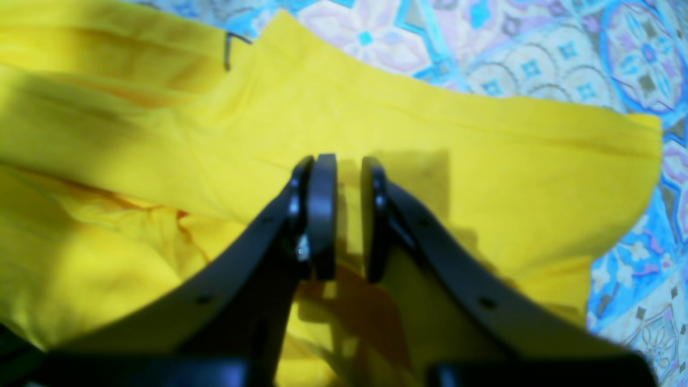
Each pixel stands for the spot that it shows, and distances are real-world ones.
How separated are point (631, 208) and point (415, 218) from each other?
0.150 meters

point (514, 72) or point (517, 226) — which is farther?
point (514, 72)

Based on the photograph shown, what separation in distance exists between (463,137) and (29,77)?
0.687 ft

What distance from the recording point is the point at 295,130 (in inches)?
5.84

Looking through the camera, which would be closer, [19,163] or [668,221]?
[19,163]

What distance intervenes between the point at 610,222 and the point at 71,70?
287 millimetres

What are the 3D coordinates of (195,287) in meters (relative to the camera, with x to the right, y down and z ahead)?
(-0.031, 0.020, 0.062)

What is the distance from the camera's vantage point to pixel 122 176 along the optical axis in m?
0.135

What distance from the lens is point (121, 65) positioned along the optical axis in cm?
14.7

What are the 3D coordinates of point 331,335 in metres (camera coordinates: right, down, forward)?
(-0.006, 0.069, 0.144)

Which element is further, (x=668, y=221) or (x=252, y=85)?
(x=668, y=221)

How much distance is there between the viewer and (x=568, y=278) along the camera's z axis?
0.503 feet

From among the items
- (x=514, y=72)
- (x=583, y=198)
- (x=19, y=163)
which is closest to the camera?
(x=19, y=163)

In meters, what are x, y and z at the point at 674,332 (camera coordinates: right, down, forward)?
(0.219, 0.092, 0.190)

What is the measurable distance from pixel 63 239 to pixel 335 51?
0.158 meters

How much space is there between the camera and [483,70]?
183mm

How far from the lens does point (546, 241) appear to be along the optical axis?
15.0 cm

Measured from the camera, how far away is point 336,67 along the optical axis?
156mm

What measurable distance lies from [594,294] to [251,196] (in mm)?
217

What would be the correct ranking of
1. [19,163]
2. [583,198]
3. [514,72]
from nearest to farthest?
[19,163], [583,198], [514,72]

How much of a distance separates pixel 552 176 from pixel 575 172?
0.013 metres

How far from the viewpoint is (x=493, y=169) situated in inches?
6.07

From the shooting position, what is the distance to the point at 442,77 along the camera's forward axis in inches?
7.10
